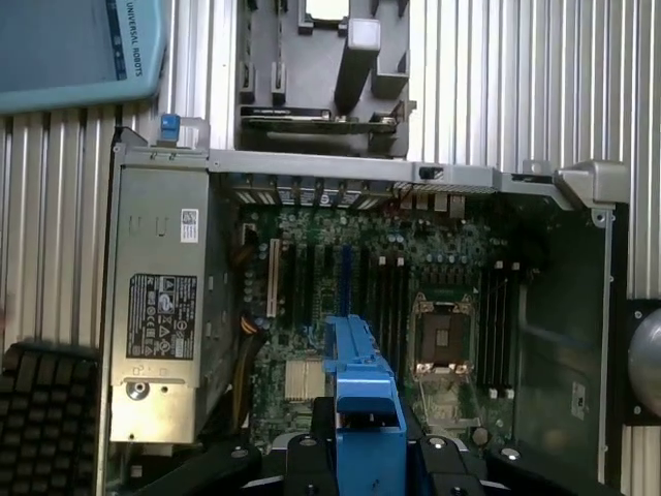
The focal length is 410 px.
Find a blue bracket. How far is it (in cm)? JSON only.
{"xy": [370, 443], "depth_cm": 10.3}
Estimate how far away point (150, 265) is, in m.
0.31
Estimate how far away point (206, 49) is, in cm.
47.2
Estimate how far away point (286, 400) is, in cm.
45.6
